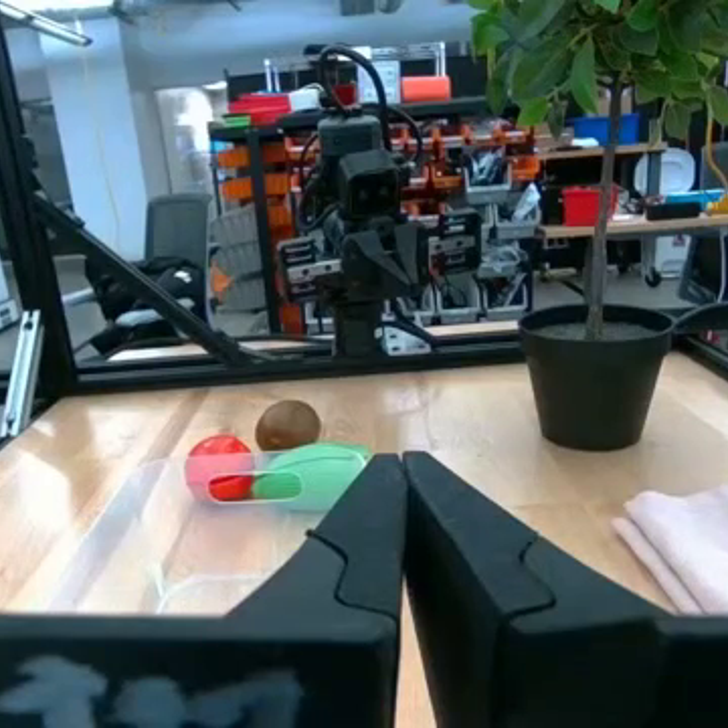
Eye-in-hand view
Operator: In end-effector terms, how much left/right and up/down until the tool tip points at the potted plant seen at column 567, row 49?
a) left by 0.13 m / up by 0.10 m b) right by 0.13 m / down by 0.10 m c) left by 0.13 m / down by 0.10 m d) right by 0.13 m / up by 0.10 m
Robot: d
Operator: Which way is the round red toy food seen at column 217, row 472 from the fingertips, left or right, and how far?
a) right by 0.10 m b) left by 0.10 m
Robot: b
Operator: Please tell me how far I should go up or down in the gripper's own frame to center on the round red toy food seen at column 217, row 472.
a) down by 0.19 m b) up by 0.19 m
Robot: a
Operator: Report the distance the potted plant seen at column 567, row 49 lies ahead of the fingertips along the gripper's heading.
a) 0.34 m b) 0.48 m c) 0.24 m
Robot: a
